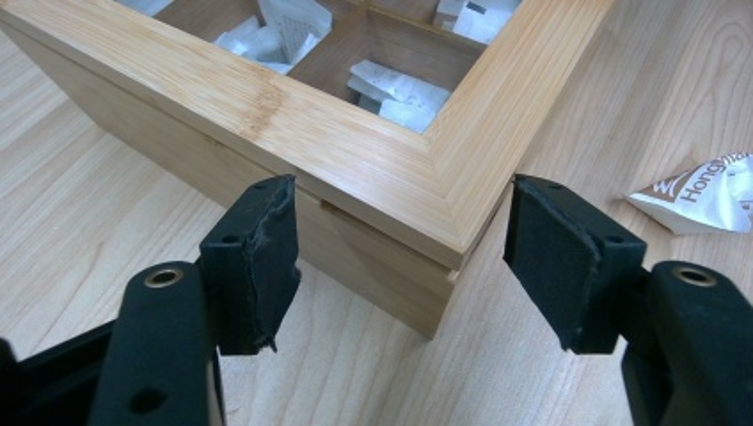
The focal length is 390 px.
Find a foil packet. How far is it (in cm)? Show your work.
Position in the image: (698, 201)
Endpoints: (689, 170), (691, 233)
Size in pixels = √((691 − 689)² + (233 − 170)²) = 63 px
Physical size ≈ 2.8 cm
Depth = focal length × physical size / size in pixels = 390 × 2.8 / 63 = 17.3 cm
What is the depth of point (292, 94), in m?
0.104
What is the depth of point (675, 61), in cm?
22.9
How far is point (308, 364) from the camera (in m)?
0.158
